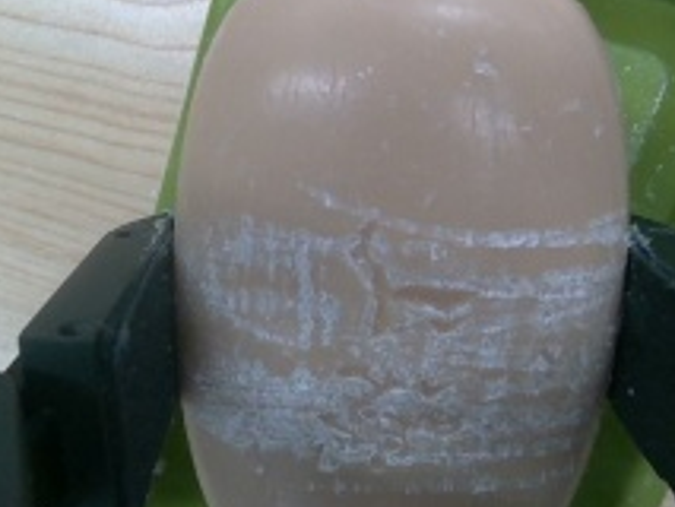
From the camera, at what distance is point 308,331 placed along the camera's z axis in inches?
2.98

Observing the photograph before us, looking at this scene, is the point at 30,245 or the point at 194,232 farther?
the point at 30,245

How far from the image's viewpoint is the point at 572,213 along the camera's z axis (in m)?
0.076

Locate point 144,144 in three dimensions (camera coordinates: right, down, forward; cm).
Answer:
(-3.9, -2.2, 14.0)

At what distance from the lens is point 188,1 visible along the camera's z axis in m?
0.133

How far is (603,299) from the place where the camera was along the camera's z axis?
0.080 metres

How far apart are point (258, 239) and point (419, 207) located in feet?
0.058

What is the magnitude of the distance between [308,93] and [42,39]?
3.67 inches

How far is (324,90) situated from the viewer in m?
0.070

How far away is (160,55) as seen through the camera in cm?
13.6

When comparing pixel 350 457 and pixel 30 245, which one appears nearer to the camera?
pixel 350 457

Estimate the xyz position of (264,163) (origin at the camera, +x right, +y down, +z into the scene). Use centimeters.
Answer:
(-0.8, -1.0, 7.2)

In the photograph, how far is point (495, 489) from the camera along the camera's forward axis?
0.081 meters

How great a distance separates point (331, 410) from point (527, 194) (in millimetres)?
32

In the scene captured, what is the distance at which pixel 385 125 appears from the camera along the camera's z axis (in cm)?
7.0

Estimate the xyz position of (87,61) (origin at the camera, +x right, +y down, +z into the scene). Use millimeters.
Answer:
(-51, -39, 139)

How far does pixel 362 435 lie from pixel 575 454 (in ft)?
0.088

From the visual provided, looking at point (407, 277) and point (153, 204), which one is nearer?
point (407, 277)

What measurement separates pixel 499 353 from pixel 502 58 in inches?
1.25

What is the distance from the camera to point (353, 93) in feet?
0.229

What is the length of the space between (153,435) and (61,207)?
0.084m
